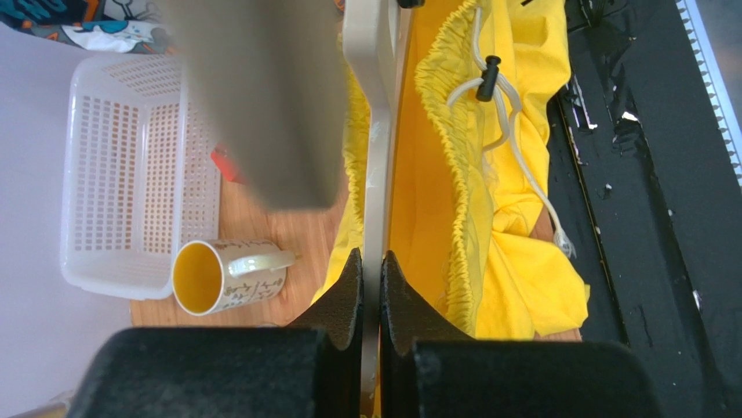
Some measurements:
### Suppose the mug and the white drawstring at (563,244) swapped positions. From the camera's view, which side of the white drawstring would the mug sit on, right or left?
Right.

### As the camera sees it, on which side, left or right, is the mug free to be touched without a sideways swipe also catching the white drawstring?
Left.

